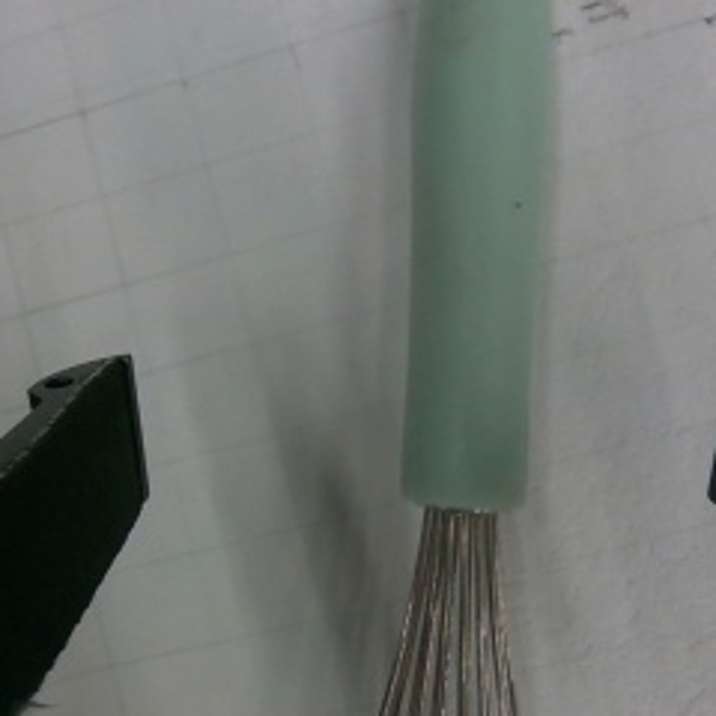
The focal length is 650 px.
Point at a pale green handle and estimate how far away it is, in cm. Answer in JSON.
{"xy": [481, 52], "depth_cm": 11.0}
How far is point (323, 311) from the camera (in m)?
0.135
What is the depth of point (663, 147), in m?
0.130
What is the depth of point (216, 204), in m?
0.138
